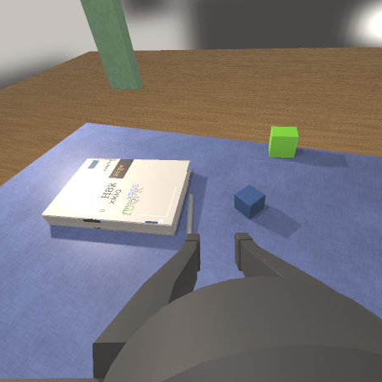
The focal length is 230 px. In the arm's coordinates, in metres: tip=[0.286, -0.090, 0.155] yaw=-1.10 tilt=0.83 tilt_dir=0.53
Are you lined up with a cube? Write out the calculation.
Cube: at (249, 201)
Spot straight below the gripper: (222, 312)
Offset right in the picture: about 0.050 m
Offset up in the picture: about 0.128 m
Picture right, in the arm's axes = (cos(yaw), sin(yaw)) = (cos(-1.10), sin(-1.10)) = (0.454, -0.891)
Picture up, in the arm's axes = (-sin(yaw), cos(yaw)) = (0.891, 0.454)
Move = offset right * picture right + offset up * picture up = 0.050 * (0.454, -0.891) + 0.128 * (0.891, 0.454) = (0.137, 0.014) m
Goal = tip + move = (0.286, -0.090) + (0.137, 0.014) = (0.423, -0.076) m
Distance to move = sqrt(0.137^2 + 0.014^2) = 0.138 m
Lined up (within 0.02 m)? 0.138 >= 0.02, so no
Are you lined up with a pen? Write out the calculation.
Pen: at (190, 214)
Spot straight below the gripper: (222, 312)
Offset right in the picture: about -0.036 m
Offset up in the picture: about 0.133 m
Picture right, in the arm's axes = (cos(yaw), sin(yaw)) = (cos(-1.10), sin(-1.10)) = (0.454, -0.891)
Picture up, in the arm's axes = (-sin(yaw), cos(yaw)) = (0.891, 0.454)
Move = offset right * picture right + offset up * picture up = -0.036 * (0.454, -0.891) + 0.133 * (0.891, 0.454) = (0.102, 0.092) m
Goal = tip + move = (0.286, -0.090) + (0.102, 0.092) = (0.388, 0.002) m
Distance to move = sqrt(0.102^2 + 0.092^2) = 0.137 m
Lined up (within 0.02 m)? 0.137 >= 0.02, so no
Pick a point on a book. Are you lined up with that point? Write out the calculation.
Book: at (123, 196)
Spot straight below the gripper: (222, 312)
Offset right in the picture: about -0.141 m
Offset up in the picture: about 0.164 m
Picture right, in the arm's axes = (cos(yaw), sin(yaw)) = (cos(-1.10), sin(-1.10)) = (0.454, -0.891)
Picture up, in the arm's axes = (-sin(yaw), cos(yaw)) = (0.891, 0.454)
Move = offset right * picture right + offset up * picture up = -0.141 * (0.454, -0.891) + 0.164 * (0.891, 0.454) = (0.082, 0.200) m
Goal = tip + move = (0.286, -0.090) + (0.082, 0.200) = (0.368, 0.110) m
Distance to move = sqrt(0.082^2 + 0.200^2) = 0.216 m
Lined up (within 0.02 m)? 0.216 >= 0.02, so no
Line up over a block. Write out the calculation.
Block: at (283, 142)
Spot straight below the gripper: (222, 312)
Offset right in the picture: about 0.131 m
Offset up in the picture: about 0.259 m
Picture right, in the arm's axes = (cos(yaw), sin(yaw)) = (cos(-1.10), sin(-1.10)) = (0.454, -0.891)
Picture up, in the arm's axes = (-sin(yaw), cos(yaw)) = (0.891, 0.454)
Move = offset right * picture right + offset up * picture up = 0.131 * (0.454, -0.891) + 0.259 * (0.891, 0.454) = (0.290, 0.001) m
Goal = tip + move = (0.286, -0.090) + (0.290, 0.001) = (0.576, -0.089) m
Distance to move = sqrt(0.290^2 + 0.001^2) = 0.290 m
Lined up before the move (within 0.02 m)? 0.290 >= 0.02, so no
